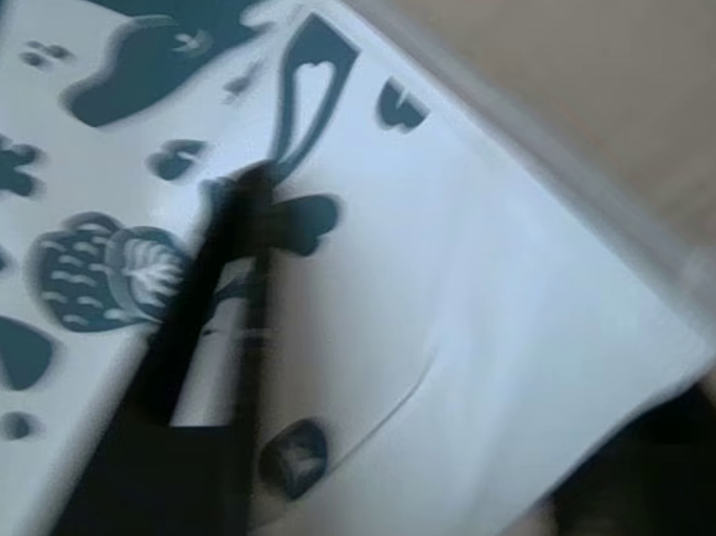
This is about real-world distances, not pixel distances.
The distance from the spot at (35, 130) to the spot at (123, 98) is 2.3 cm.
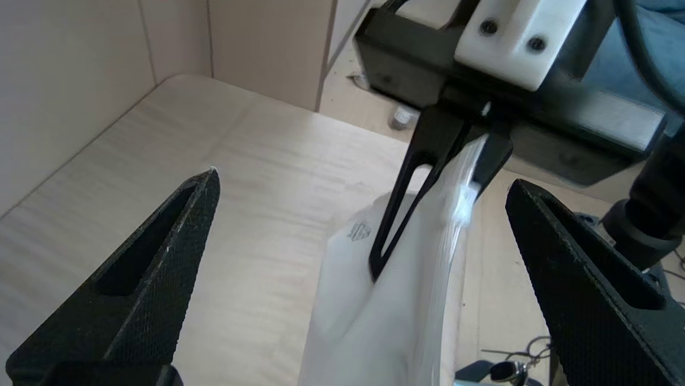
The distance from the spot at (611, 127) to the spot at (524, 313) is 116.8 cm.
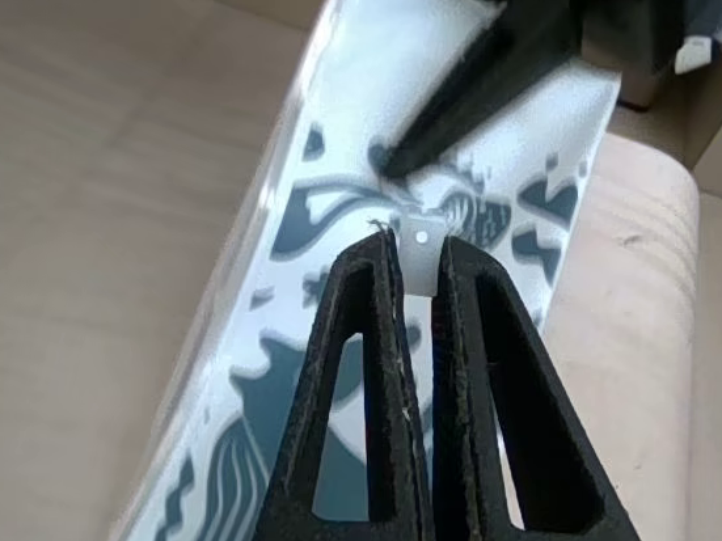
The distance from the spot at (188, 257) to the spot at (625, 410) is 17.0 cm.
